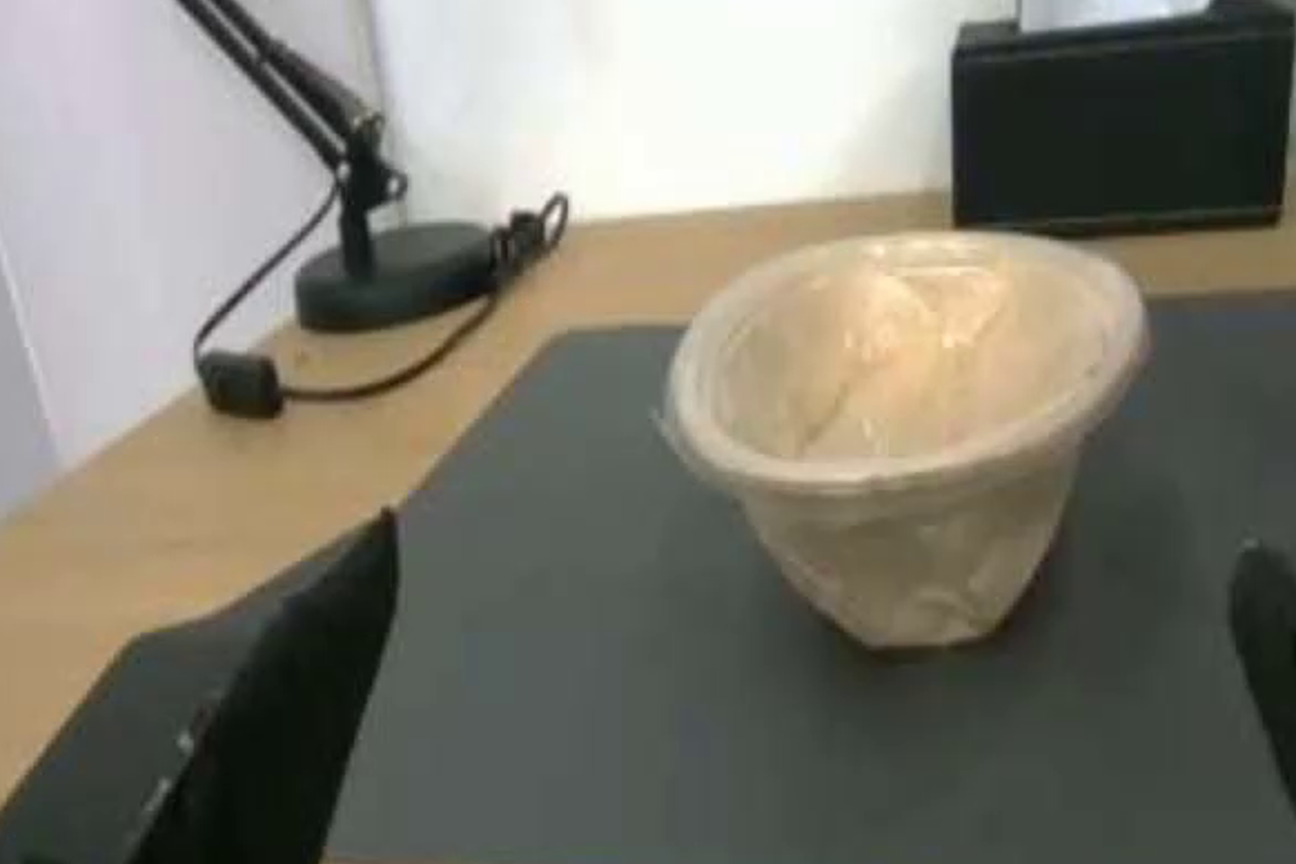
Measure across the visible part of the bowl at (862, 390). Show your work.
Physical size ≈ 13.8 cm
Endpoints: (699, 311), (1070, 492)
Size in pixels = √((1070 - 699)² + (492 - 311)²) = 413 px
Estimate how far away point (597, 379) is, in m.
0.575
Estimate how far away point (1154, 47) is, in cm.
63.4
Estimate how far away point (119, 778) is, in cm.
8.3
